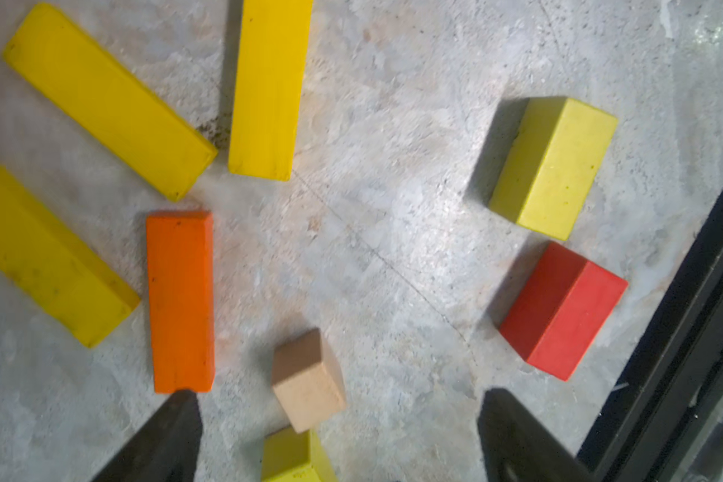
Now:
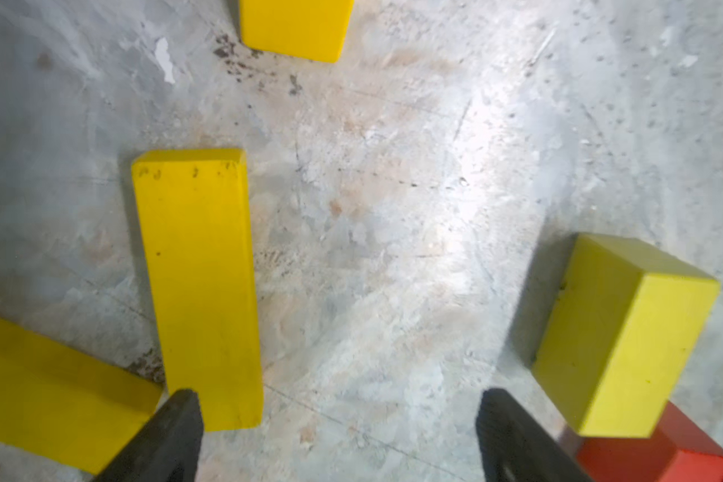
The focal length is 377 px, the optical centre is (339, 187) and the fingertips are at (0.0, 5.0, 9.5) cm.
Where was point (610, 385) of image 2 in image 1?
[540, 184]
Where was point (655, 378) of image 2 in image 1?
[572, 186]
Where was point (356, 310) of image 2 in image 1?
[368, 122]
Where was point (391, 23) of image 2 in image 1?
out of view
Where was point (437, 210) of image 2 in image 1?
[435, 55]
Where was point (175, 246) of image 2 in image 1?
[264, 17]
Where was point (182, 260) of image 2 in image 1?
[265, 30]
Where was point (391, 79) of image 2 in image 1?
out of view
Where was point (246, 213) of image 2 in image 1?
[309, 19]
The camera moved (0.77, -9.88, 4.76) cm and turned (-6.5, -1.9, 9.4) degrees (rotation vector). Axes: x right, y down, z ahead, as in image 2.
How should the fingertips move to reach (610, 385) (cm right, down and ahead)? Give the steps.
Same point in image 1: (540, 184)
Lens distortion: small
Corrected for the turn = (540, 184) rotated by (6.5, 1.9, -9.4) degrees = (552, 106)
Disparity in y = 106 - 385 = -279 px
Pixels from centre = 106 - 187 = -81 px
Depth = (focal length × move down - pixels from centre × move ahead) / disparity = (377 × (-9.88) - (-81) × 4.76) / (-279) = (-3724.76 - (-385.56)) / (-279) = -3339.2 / (-279) = 12.0 cm
Right of the camera ≈ 8.7 cm
Down from the camera ≈ 5.9 cm
Offset = (right, down, depth) - fingertips = (8.7, 5.9, 12.0) - (0.0, 5.0, 9.5) = (8.7, 0.9, 2.5) cm
Between the fingers? no
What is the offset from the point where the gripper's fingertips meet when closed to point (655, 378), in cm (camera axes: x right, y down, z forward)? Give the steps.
Same point in image 1: (572, 186)
Lens distortion: small
Corrected for the turn = (572, 186) rotated by (6.5, 1.9, -9.4) degrees = (586, 102)
Disparity in y = 102 - 378 = -276 px
Pixels from centre = 102 - 187 = -85 px
Depth = (focal length × move down - pixels from centre × move ahead) / disparity = (377 × (-9.88) - (-85) × 4.76) / (-276) = (-3724.76 - (-404.6)) / (-276) = -3320.16 / (-276) = 12.0 cm
Right of the camera ≈ 10.1 cm
Down from the camera ≈ 5.7 cm
Offset = (right, down, depth) - fingertips = (10.1, 5.7, 12.0) - (0.0, 5.0, 9.5) = (10.1, 0.7, 2.5) cm
Between the fingers? no
